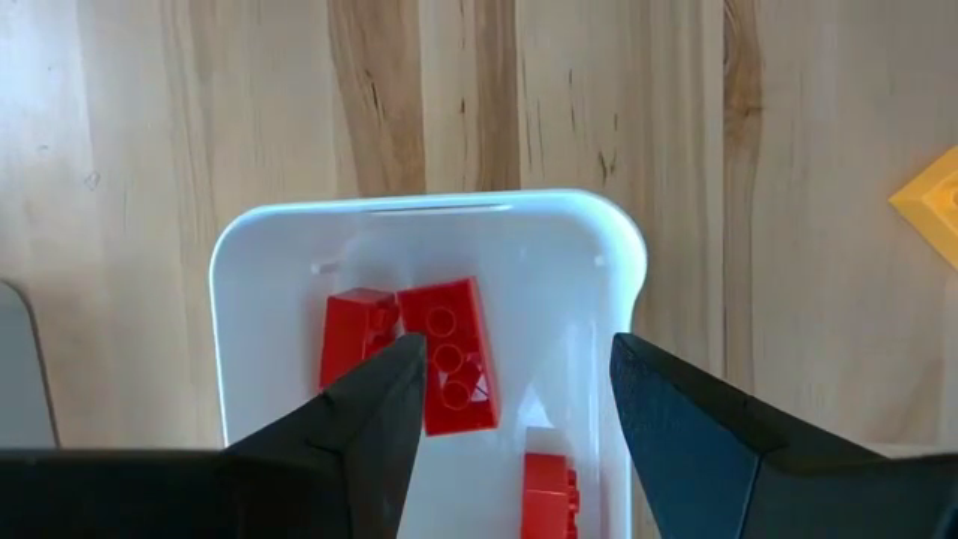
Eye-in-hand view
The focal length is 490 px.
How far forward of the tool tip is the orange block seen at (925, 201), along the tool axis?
91 mm more.

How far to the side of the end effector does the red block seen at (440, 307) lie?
Maybe 28 mm left.

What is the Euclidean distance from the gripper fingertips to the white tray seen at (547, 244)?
Around 120 mm to the white tray seen at (547, 244).

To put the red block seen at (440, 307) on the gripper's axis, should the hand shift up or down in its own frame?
In the gripper frame, the vertical direction toward the red block seen at (440, 307) is down.

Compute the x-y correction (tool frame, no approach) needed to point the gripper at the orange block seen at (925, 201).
Go 164 mm right and 18 mm up.

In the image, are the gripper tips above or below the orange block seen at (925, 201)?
The gripper tips appear below the orange block seen at (925, 201) in the image.

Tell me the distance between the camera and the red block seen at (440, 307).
Depth: 209 mm.

